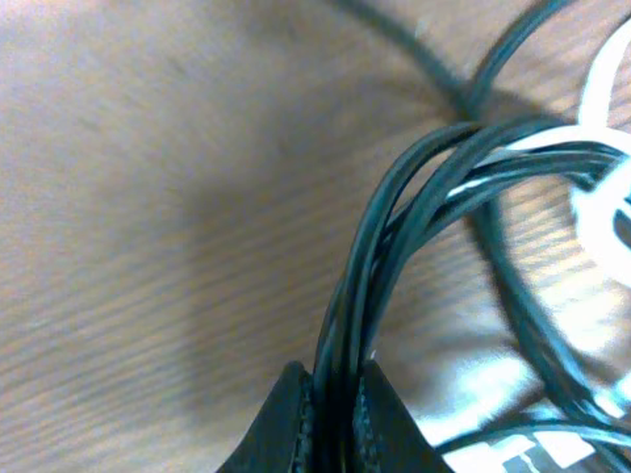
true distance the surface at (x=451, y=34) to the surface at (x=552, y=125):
3.6 centimeters.
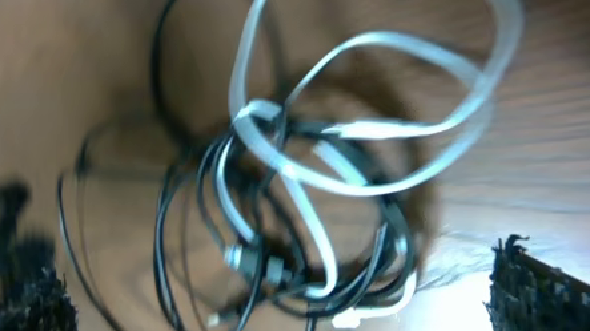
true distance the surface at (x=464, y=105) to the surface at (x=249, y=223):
13.9 centimeters.
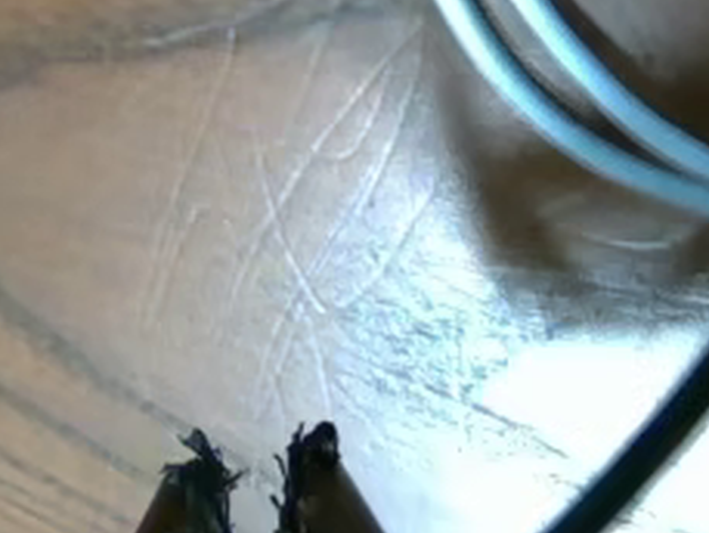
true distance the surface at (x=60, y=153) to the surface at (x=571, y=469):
8.3 centimeters.
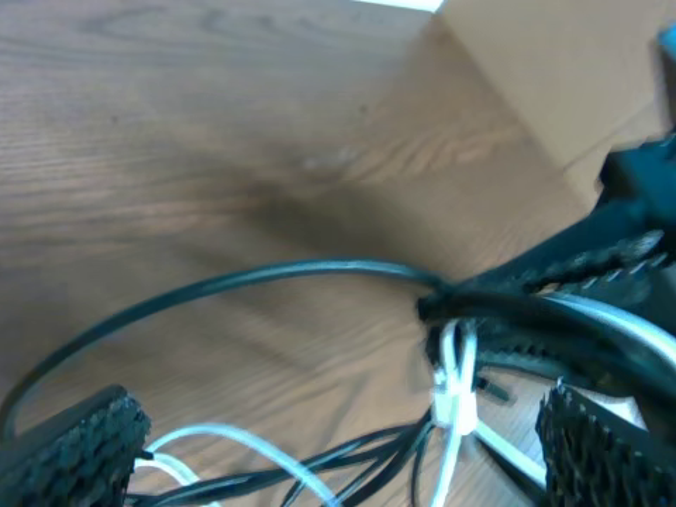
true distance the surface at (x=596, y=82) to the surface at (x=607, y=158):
72.2 centimeters.
